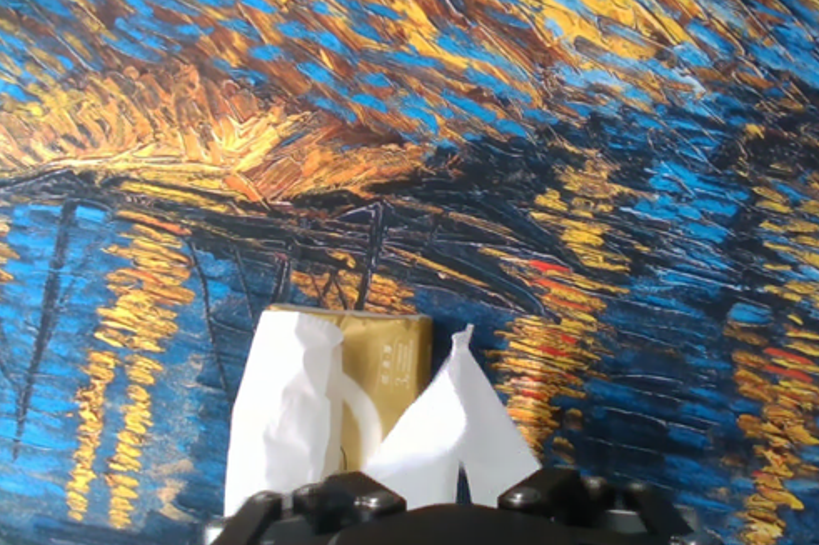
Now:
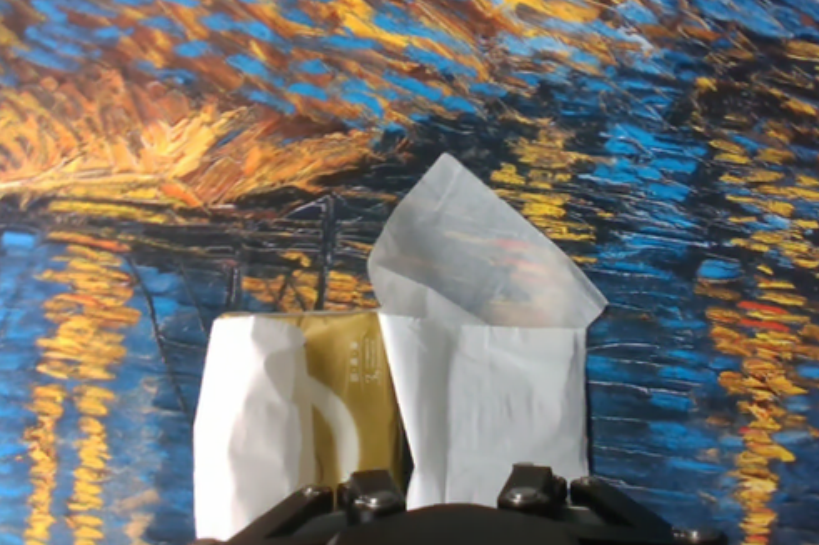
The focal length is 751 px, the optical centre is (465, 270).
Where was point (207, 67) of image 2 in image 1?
[278, 71]
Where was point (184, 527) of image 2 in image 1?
[212, 498]
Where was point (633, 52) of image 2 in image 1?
[685, 93]
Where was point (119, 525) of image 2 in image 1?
[153, 489]
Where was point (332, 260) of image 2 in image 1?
[376, 264]
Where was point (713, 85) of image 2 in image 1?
[761, 133]
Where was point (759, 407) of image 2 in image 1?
[774, 453]
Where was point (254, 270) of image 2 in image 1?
[303, 266]
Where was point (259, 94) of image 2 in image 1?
[324, 101]
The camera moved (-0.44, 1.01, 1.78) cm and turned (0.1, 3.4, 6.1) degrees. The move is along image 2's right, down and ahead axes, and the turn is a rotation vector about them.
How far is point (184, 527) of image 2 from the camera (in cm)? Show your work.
Same point in image 1: (212, 498)
Lens distortion: small
With the camera's turn undone = (212, 498) rotated by (-0.1, -3.4, -6.1) degrees = (188, 533)
Disparity in y = 533 - 527 = 6 px, too small to triangulate
Depth ≈ 42.3 cm
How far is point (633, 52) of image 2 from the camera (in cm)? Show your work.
Same point in image 1: (685, 93)
Lens distortion: small
With the camera's turn undone = (685, 93) rotated by (-0.1, -3.4, -6.1) degrees = (618, 77)
Disparity in y = 77 - 52 = 25 px
Pixels from centre = 77 - 270 = -193 px
Depth = (focal length · move down - pixels from centre · move ahead) / disparity = (751 · 1.01 - (-193) · 1.78) / 25 = (758.51 - (-343.54)) / 25 = 1102.05 / 25 = 44.1 cm
